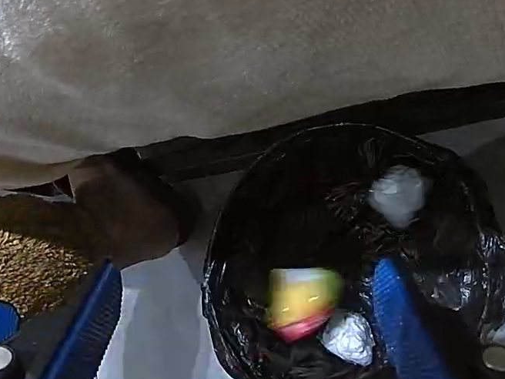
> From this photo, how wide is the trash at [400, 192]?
approximately 0.054 m
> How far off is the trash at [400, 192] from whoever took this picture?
approximately 0.441 m
